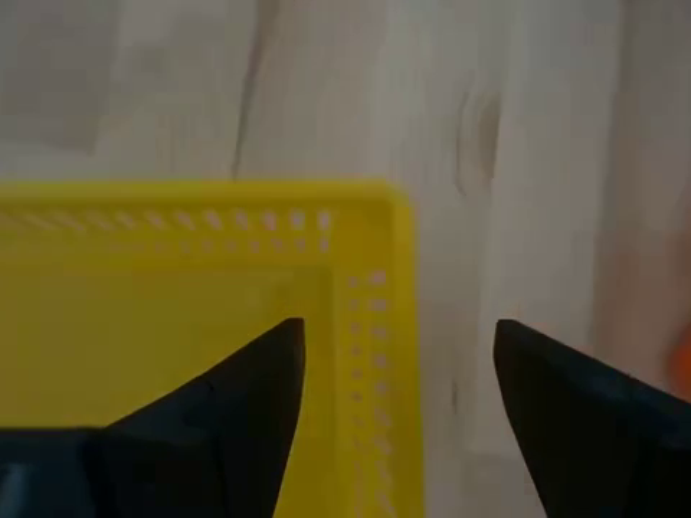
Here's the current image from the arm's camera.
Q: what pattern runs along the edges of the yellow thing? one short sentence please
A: it has rows of small holes running along its edges.
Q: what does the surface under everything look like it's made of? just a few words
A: pale wood
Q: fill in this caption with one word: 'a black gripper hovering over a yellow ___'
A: basket
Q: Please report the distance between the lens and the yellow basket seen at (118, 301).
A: roughly 0.156 m
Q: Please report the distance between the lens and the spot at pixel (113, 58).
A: roughly 0.164 m
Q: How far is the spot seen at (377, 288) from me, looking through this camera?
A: roughly 0.159 m
